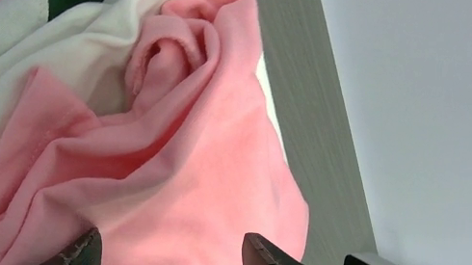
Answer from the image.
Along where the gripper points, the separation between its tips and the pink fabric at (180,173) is 2 cm.
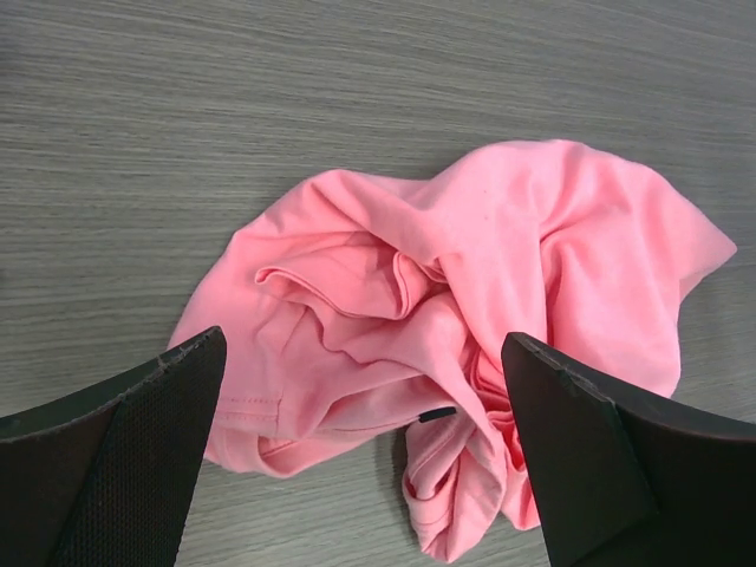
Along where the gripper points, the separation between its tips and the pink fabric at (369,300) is 6 cm.
